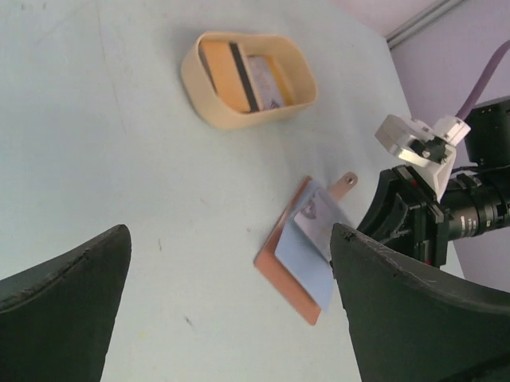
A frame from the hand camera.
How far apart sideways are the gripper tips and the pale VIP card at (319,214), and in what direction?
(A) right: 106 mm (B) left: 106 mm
(A)
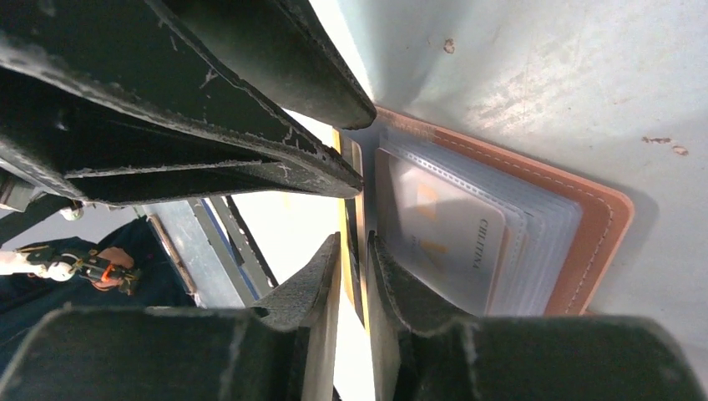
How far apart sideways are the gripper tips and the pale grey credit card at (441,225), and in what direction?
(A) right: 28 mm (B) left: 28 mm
(A)
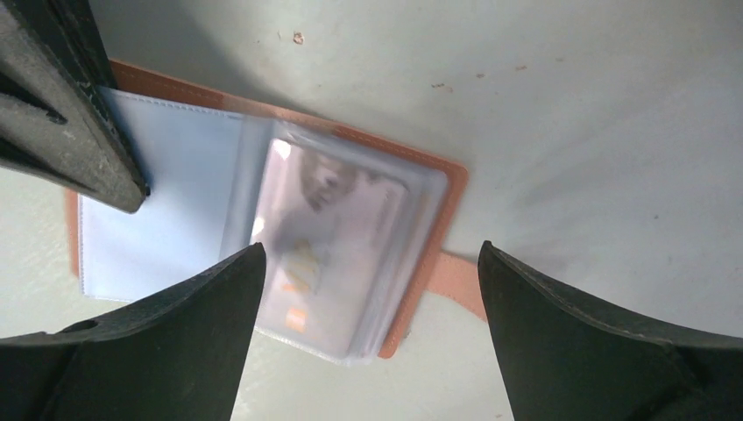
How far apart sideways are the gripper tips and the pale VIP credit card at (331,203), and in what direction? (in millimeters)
left: 15 mm
